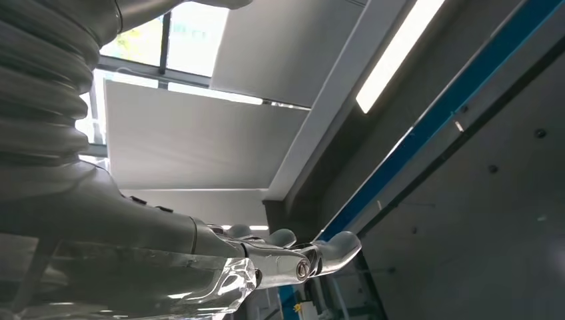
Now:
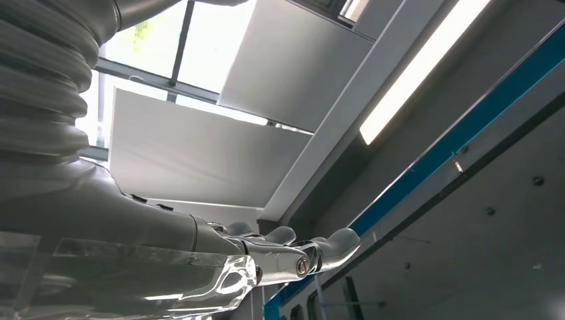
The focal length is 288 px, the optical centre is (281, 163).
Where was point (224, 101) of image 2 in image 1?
[216, 84]
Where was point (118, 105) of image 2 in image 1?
[110, 97]
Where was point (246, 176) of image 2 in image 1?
[247, 158]
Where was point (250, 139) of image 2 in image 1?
[248, 120]
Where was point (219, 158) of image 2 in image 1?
[218, 142]
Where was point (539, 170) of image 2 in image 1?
[541, 122]
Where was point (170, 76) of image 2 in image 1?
[158, 64]
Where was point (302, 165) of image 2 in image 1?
[302, 141]
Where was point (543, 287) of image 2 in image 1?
[548, 237]
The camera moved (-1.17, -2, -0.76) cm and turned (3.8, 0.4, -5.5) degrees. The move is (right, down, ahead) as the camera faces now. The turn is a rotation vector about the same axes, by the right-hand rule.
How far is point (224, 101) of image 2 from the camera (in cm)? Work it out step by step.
In image 1: (216, 84)
Lens distortion: small
Corrected for the turn = (216, 84) rotated by (-3.8, -0.4, 5.5) degrees = (222, 98)
Parallax in y = 98 - 101 = -3 px, too small to triangulate
Estimated depth ≈ 187.8 cm
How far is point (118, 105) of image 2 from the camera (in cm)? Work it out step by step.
In image 1: (110, 97)
Lens distortion: small
Corrected for the turn = (110, 97) rotated by (-3.8, -0.4, 5.5) degrees = (116, 101)
Parallax in y = 101 - 105 = -4 px, too small to triangulate
Estimated depth ≈ 177.2 cm
